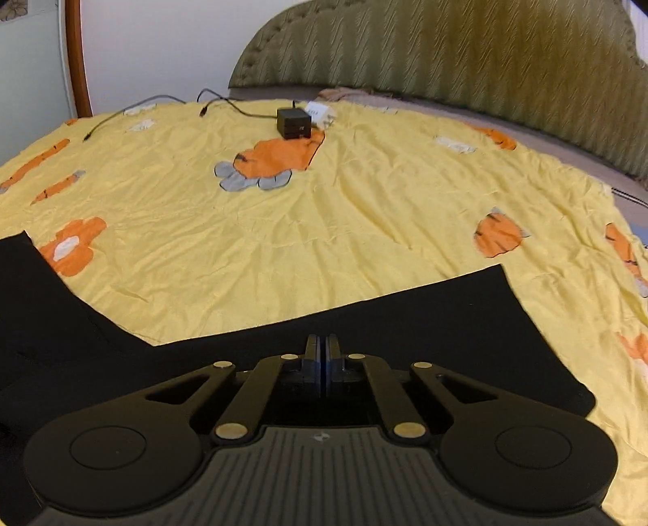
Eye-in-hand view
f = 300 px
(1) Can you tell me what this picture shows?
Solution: A black gripper is in front of a bed with a yellow cover patterned in orange and grey, on which lie a piece of black fabric and a small black power adapter with a cable, with a greenish padded headboard behind.
(2) What's the camera depth reading for the point seen at (405, 324)? Roughly is fine. Reply in plain English.
Solution: About 18 centimeters.
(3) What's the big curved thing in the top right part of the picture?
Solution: It is a padded, greenish headboard with a rounded top edge.
(4) How much is the distance from point (149, 56) to the point seen at (405, 324)? Roughly is fine. Reply in plain English.
Solution: Looks like 126 centimeters.
(5) How far does the camera sit from the green padded headboard seen at (466, 52)? Roughly is fine. Reply in plain English.
Solution: Depth: 70 centimeters.
(6) Tell me the distance from the viewpoint to the black power adapter seen at (294, 123). Roughly is fine. Reply in plain English.
Solution: The camera is 41 centimeters from the black power adapter seen at (294, 123).
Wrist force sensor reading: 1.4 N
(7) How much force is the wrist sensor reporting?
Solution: The wrist sensor is reporting 1.4 N.
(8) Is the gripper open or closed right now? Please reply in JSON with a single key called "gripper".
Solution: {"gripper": "closed"}
